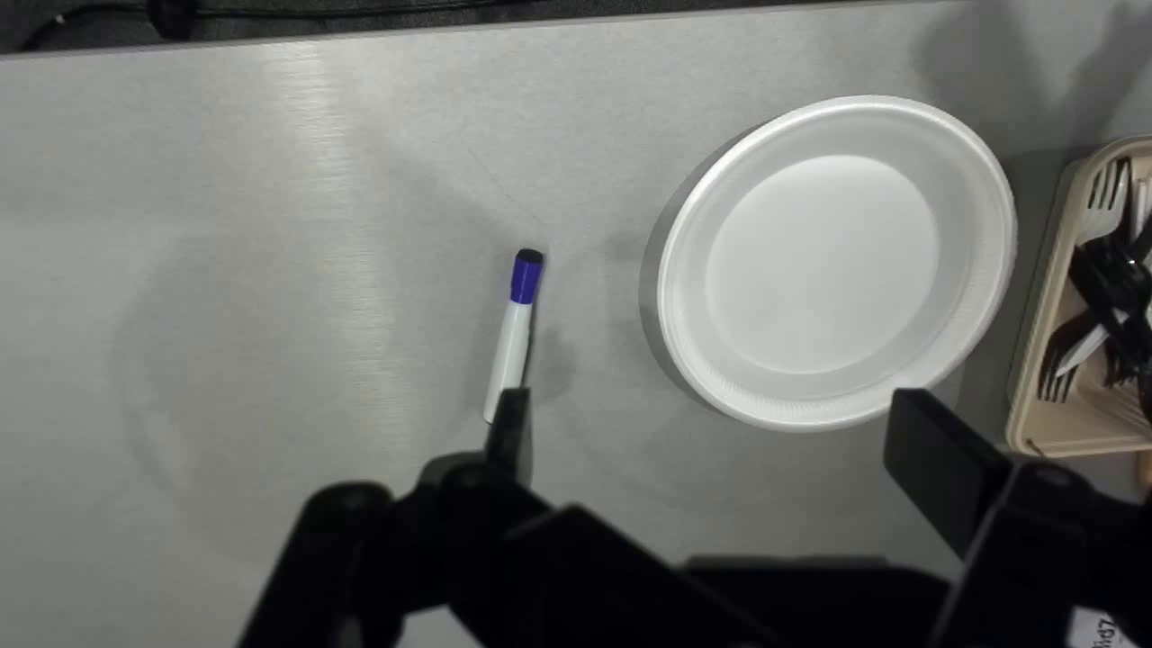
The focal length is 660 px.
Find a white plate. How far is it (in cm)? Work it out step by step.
Position in the image: (838, 255)
Edges: (670, 354), (1001, 169)
Apparent size = √((1001 - 670)² + (354 - 169)²) = 379 px
Actual size ≈ 22.8 cm
Depth = focal length · actual size / apparent size = 660 · 22.8 / 379 = 39.7 cm
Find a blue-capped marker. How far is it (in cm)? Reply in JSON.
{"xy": [522, 298], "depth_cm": 42.8}
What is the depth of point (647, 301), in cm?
44.6
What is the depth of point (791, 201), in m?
0.415
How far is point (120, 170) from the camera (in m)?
0.390
